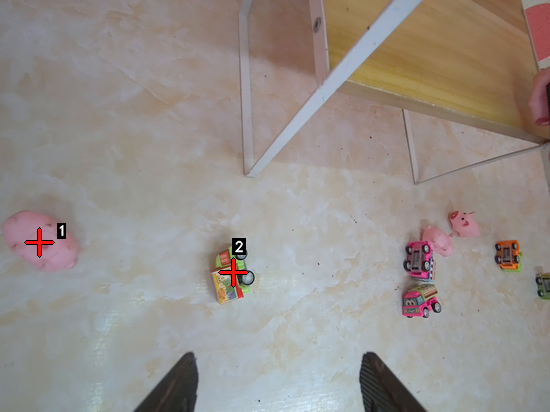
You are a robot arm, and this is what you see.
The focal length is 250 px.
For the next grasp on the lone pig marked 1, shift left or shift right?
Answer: Left, that's it.
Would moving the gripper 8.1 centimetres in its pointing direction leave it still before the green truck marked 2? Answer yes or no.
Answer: yes
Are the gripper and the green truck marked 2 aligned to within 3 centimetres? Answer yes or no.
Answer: no
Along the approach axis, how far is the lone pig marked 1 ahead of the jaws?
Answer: 9.6 centimetres in the pointing direction.
